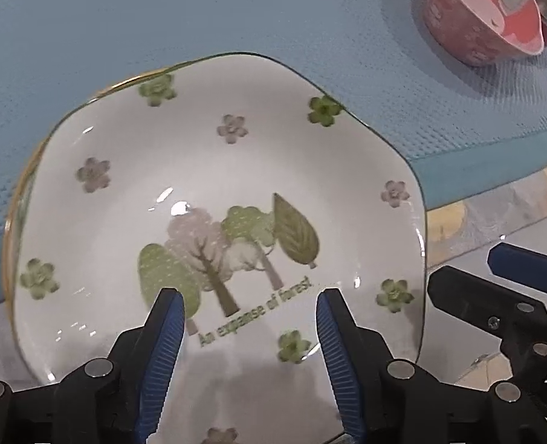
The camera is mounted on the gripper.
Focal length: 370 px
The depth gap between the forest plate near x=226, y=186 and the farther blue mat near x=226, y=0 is 2.2 inches.
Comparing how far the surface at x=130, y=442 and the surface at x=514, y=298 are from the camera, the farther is the surface at x=514, y=298.
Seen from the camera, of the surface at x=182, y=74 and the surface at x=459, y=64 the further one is the surface at x=459, y=64.
